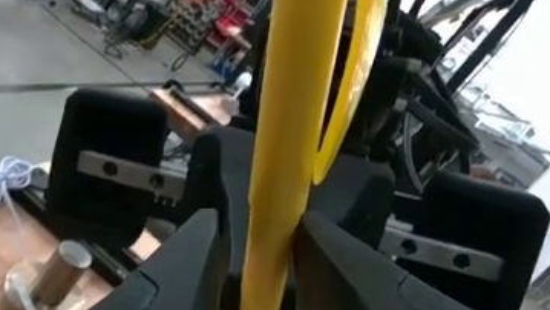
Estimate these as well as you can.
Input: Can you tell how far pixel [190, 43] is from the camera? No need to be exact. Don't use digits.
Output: five hundred twenty-eight centimetres
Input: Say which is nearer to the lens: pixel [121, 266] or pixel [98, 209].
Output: pixel [98, 209]
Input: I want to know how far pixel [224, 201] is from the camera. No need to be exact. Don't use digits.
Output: seventeen centimetres
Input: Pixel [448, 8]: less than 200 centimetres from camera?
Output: no
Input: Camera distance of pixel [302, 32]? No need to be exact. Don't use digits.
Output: eight centimetres
